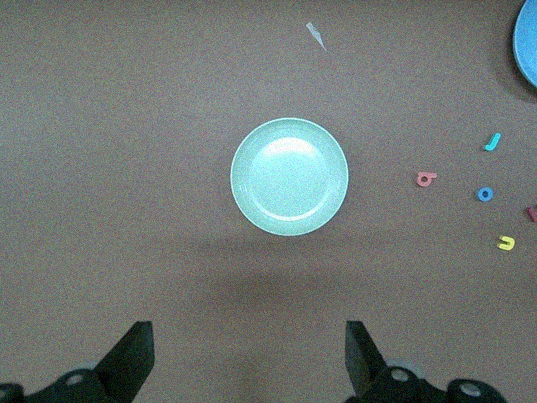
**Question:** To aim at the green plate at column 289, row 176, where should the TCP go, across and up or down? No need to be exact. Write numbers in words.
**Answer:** right by forty-two millimetres, up by seventy-six millimetres

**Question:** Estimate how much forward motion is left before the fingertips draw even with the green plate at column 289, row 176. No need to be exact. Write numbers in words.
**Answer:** four hundred ten millimetres

